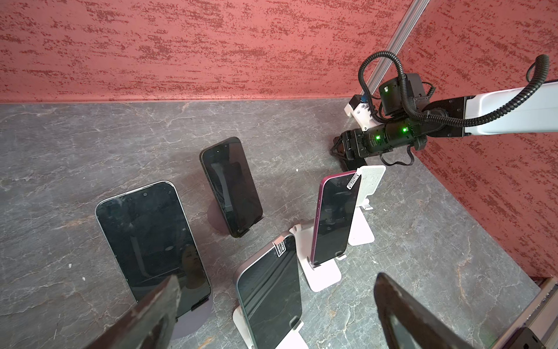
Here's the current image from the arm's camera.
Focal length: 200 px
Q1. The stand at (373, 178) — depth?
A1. 38.7cm

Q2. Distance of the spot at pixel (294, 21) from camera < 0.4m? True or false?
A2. false

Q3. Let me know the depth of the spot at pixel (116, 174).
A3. 37.5cm

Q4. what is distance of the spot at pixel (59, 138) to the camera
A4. 39.4cm

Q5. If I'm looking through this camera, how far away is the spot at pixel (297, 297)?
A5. 24.2cm

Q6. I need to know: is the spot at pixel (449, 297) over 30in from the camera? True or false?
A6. false

